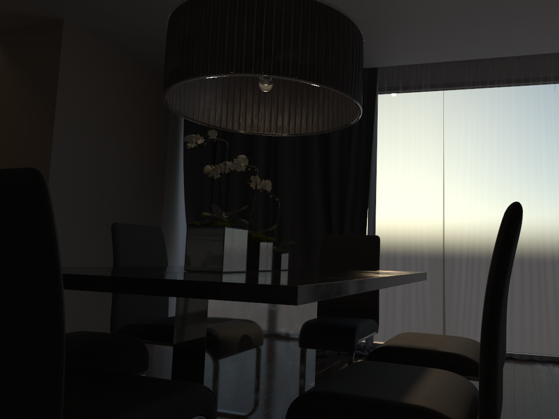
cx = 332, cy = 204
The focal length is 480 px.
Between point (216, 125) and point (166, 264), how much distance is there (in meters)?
0.93

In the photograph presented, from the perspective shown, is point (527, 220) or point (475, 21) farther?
point (527, 220)

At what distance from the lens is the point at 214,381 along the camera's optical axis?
150 centimetres

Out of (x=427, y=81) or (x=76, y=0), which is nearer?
(x=76, y=0)

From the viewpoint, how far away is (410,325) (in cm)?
433

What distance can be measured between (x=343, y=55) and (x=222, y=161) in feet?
10.7

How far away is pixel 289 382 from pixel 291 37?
136cm

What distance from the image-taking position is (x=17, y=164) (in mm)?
3519

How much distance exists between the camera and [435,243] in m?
4.37

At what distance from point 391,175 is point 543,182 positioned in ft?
4.42

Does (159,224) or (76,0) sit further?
(159,224)

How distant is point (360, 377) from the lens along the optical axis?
1.34 metres

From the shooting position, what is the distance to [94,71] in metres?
3.80

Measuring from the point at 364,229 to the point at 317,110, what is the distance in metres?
2.54

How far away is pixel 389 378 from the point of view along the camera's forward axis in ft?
4.38

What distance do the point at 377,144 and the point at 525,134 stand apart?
134 cm

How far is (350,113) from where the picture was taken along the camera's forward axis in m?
2.01

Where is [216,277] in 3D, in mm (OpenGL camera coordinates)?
(-294, -186, -1221)

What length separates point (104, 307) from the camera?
3901mm

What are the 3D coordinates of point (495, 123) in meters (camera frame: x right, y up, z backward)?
(1.49, 0.74, -4.36)

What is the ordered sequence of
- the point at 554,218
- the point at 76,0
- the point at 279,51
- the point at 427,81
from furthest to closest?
the point at 427,81
the point at 554,218
the point at 76,0
the point at 279,51

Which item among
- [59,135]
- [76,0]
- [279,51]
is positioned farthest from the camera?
[59,135]

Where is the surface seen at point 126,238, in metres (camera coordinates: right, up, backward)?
(-1.05, -0.17, -2.45)
